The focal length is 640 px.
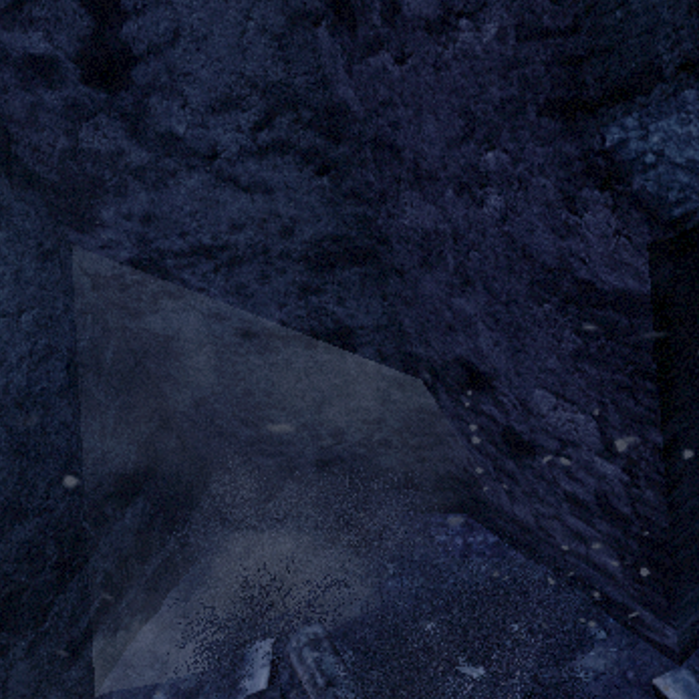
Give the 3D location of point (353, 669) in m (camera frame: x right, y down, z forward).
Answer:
(0.02, 1.54, 2.93)

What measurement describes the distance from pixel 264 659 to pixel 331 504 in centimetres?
115

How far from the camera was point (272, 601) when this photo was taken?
3.86 m

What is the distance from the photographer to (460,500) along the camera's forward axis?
4092 millimetres

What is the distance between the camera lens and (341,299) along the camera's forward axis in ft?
12.0

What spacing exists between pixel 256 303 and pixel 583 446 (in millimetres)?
2083

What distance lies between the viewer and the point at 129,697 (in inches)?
144

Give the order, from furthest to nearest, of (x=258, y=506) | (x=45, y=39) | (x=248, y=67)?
(x=258, y=506) → (x=45, y=39) → (x=248, y=67)

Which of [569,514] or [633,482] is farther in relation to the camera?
[569,514]

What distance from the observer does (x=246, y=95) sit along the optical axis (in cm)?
330

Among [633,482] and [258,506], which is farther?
[258,506]

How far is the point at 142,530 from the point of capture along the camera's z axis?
425 centimetres

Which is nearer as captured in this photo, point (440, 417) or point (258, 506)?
point (440, 417)

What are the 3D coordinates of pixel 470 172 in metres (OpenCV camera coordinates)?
(0.47, -0.64, 2.48)

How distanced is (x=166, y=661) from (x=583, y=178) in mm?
3515

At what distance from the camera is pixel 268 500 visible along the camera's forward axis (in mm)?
4743

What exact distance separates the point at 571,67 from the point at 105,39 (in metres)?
2.37

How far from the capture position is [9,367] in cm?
371

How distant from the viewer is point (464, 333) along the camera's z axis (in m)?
3.03

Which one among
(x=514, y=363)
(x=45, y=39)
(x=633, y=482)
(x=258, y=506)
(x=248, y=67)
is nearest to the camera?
(x=633, y=482)

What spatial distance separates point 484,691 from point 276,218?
2.54 m

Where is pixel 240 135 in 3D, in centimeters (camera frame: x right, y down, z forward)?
(-48, -98, 342)

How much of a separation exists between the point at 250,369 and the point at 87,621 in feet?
5.68
